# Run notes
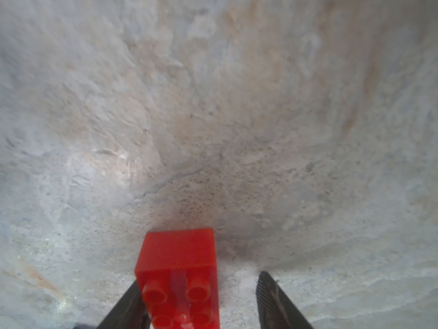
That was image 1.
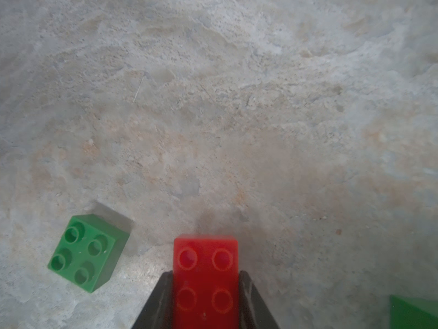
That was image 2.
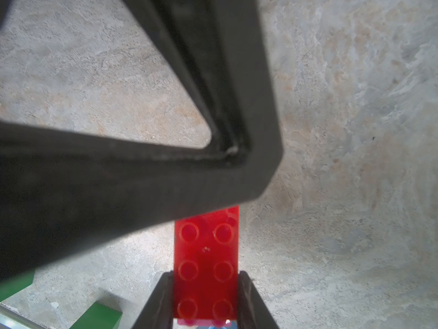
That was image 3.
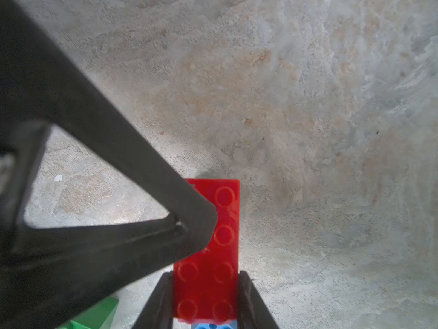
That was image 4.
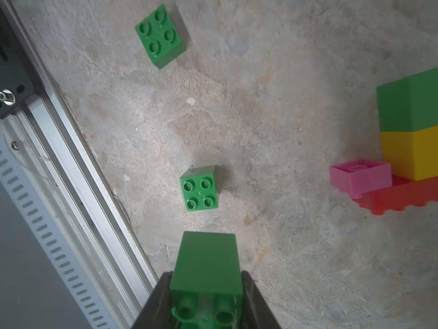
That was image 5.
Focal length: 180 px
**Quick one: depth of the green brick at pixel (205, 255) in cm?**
Somewhere near 9.2 cm.

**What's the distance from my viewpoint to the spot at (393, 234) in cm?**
That's 21.0 cm.

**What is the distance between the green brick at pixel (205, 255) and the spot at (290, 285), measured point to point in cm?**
They're about 18.8 cm apart.

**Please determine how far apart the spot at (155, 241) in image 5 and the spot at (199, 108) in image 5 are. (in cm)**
~16.1 cm

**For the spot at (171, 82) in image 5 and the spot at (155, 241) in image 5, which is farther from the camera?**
Looks like the spot at (155, 241) in image 5.

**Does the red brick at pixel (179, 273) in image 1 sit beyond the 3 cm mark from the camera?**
yep

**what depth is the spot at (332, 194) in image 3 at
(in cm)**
Roughly 19.5 cm.

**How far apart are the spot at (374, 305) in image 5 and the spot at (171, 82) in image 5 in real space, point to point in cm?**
They're about 33.1 cm apart.

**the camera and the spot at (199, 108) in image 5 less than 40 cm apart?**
yep

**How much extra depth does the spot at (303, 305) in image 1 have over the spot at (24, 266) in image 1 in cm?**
The spot at (303, 305) in image 1 is farther by 3.2 cm.

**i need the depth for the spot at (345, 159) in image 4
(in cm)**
Maybe 19.5 cm.

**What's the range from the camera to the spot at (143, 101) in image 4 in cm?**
Depth: 18.8 cm.

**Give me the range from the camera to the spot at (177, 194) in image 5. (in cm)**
The depth is 21.5 cm.

